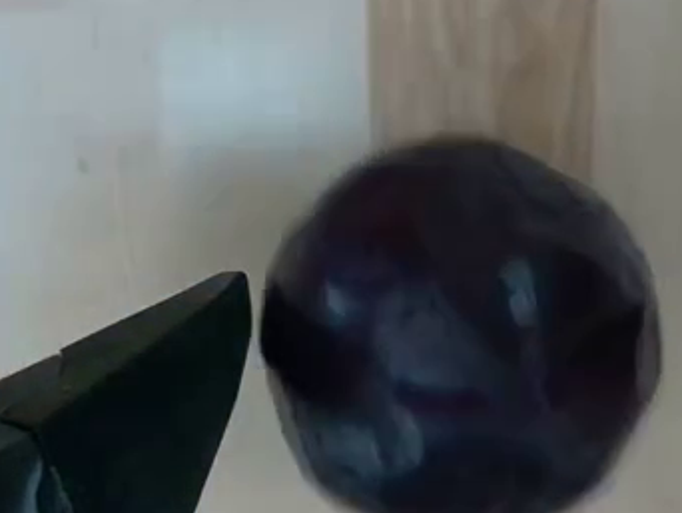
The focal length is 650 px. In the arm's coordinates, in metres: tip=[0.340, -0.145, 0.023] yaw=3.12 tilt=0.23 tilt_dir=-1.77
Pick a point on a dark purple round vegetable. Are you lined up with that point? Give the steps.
Dark purple round vegetable: at (463, 334)
Where the gripper would land: (491, 305)
Offset right in the picture ≈ -0.006 m
Offset up in the picture ≈ 0.004 m
Picture right, in the arm's axes = (cos(yaw), sin(yaw)) = (cos(3.12), sin(3.12)) = (-1.000, 0.022)
Picture up, in the arm's axes = (-sin(yaw), cos(yaw)) = (-0.022, -1.000)
Move = offset right · picture right + offset up · picture up = -0.006 · (-1.000, 0.022) + 0.004 · (-0.022, -1.000) = (0.006, -0.004) m
Target = tip + move = (0.340, -0.145) + (0.006, -0.004) = (0.346, -0.149) m
Distance to move = √(0.006² + (-0.004)²) = 0.007 m
Lined up (within 0.02 m)? 0.007 < 0.02, so yes
